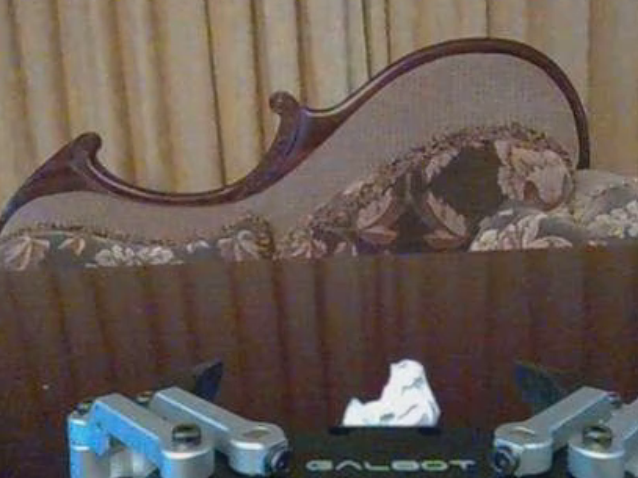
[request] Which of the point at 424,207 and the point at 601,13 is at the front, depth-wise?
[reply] the point at 424,207
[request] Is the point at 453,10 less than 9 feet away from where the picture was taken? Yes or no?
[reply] yes
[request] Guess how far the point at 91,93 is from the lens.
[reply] 7.2 feet
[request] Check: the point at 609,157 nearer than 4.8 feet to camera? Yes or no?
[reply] no
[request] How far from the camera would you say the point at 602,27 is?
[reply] 6.6 feet
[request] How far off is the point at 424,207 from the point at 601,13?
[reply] 3.9 feet
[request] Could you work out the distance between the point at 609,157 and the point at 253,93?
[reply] 4.2 feet
